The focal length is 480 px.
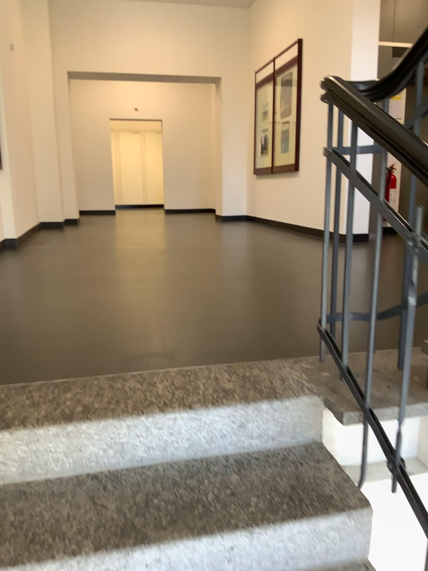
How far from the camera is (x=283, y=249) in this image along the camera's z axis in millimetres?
4484

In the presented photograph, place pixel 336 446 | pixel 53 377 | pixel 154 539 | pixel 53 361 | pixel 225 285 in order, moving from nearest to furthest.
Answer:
pixel 154 539 < pixel 336 446 < pixel 53 377 < pixel 53 361 < pixel 225 285

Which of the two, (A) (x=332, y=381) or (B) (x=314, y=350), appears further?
(B) (x=314, y=350)

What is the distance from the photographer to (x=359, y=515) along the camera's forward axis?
1212mm

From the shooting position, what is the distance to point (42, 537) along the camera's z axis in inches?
43.5

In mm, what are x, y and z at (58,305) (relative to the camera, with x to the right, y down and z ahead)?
(-843, 143, 2592)

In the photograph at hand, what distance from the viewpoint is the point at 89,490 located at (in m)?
1.27

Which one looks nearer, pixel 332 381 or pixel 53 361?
pixel 332 381

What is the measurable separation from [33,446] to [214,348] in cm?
79

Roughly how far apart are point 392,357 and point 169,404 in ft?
2.87

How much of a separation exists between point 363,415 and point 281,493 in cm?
32

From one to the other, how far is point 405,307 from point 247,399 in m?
0.57

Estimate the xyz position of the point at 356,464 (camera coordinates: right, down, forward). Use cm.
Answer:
(45, 57, 148)

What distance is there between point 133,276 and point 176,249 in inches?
46.8

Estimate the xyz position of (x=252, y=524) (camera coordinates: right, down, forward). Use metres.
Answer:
(0.09, 0.59, 1.15)

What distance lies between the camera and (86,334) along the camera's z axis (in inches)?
82.0

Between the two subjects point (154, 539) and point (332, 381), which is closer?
point (154, 539)

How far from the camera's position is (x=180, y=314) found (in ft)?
7.84

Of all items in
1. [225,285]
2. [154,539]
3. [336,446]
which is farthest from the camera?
[225,285]

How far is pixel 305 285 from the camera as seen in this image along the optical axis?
3059mm

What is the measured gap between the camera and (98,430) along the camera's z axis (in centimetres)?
132

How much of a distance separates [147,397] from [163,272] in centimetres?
208

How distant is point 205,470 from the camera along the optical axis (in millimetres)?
1353
